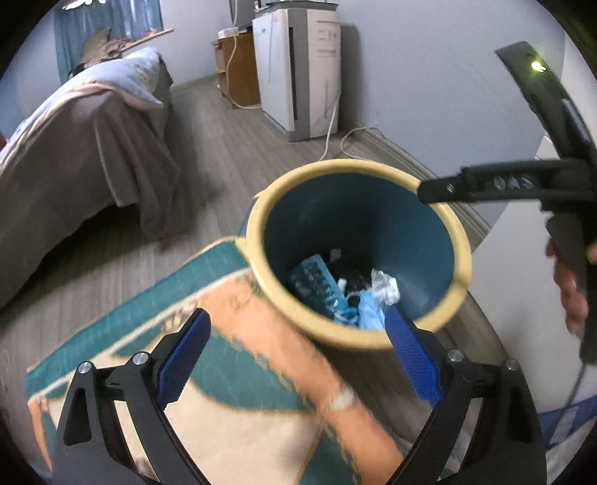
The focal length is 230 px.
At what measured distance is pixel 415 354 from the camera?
0.076 meters

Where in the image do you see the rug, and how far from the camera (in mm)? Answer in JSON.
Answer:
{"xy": [231, 373], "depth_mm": 176}

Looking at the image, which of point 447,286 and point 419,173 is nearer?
point 447,286

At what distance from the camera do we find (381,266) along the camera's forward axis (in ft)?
1.391

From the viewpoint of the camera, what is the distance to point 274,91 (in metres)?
0.802

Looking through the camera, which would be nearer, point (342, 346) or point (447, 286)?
point (342, 346)

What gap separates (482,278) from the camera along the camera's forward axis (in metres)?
0.399

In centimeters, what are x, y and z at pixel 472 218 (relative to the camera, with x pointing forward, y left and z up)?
(52.6, -50.2, 8.3)

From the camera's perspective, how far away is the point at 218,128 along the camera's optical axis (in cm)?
105.0

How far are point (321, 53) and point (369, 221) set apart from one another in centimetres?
70.6

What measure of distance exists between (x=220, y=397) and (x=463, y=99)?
0.756 m

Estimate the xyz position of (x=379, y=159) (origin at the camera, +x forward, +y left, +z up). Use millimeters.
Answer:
(786, -302, 328)

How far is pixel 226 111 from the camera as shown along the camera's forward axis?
3.985 feet

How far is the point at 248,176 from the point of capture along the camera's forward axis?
0.749 m

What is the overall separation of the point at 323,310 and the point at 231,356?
19.4 centimetres

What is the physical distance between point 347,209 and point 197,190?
1.868 feet

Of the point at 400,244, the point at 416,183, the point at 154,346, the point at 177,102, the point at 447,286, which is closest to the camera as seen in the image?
the point at 154,346

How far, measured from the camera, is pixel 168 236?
0.597 m
